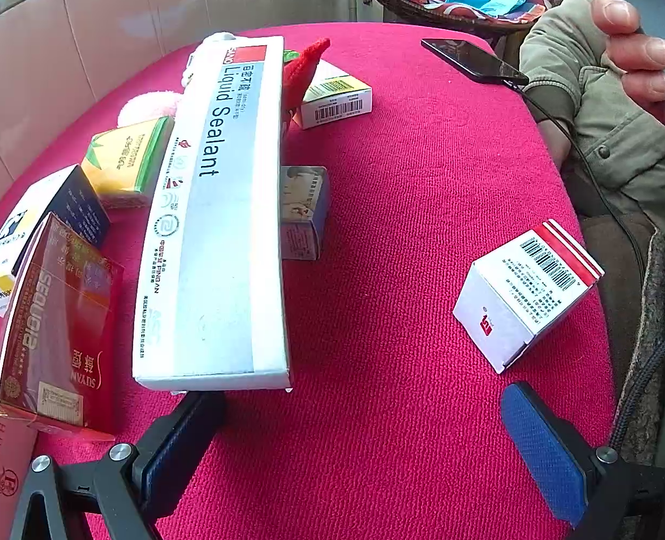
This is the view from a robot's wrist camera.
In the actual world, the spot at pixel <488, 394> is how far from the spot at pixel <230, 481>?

Straight line: 10.0 cm.

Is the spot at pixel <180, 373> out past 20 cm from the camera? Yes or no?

no

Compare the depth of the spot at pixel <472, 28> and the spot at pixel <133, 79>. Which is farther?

The farther one is the spot at pixel <472, 28>.

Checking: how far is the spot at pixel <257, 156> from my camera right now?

10.6 cm or so.

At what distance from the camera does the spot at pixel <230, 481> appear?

Roughly 9.6 cm from the viewpoint.

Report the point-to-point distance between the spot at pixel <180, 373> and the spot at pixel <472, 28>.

Somewhere around 122.0 cm.

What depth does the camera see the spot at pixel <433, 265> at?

It's about 14.5 cm away.

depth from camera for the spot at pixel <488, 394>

10.7 cm.

